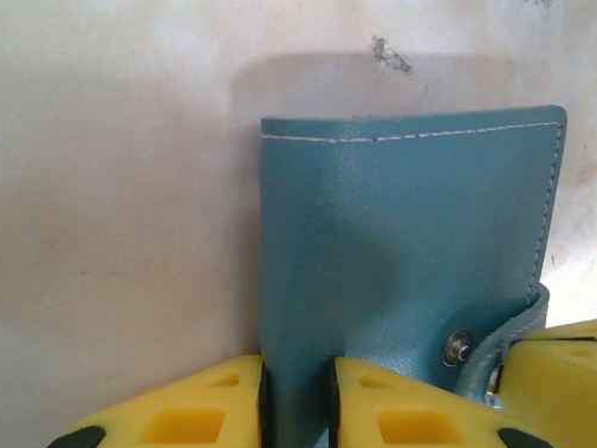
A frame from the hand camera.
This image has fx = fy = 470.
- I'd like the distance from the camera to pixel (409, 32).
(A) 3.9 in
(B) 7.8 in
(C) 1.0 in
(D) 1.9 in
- (A)
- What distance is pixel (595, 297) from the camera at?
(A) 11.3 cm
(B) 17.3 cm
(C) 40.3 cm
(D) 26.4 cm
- (B)
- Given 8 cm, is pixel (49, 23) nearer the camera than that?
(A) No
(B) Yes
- (B)
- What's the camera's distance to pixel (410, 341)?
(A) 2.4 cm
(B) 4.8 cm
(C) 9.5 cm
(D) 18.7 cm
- (C)
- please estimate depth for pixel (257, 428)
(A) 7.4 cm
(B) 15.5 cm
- (A)
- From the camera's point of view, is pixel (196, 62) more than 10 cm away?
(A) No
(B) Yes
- (A)
